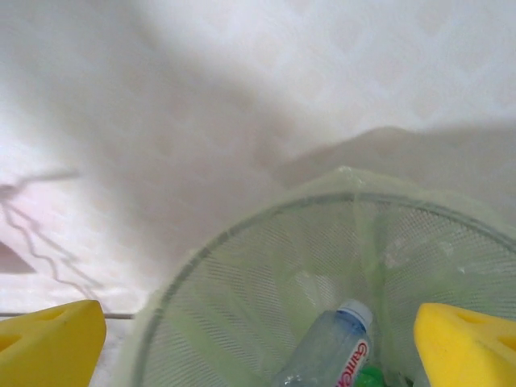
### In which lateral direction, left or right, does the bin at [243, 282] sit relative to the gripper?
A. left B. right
A

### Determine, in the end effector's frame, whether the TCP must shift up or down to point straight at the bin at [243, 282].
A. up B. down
B

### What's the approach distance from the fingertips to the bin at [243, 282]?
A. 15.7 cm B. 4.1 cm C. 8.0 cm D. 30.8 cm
A

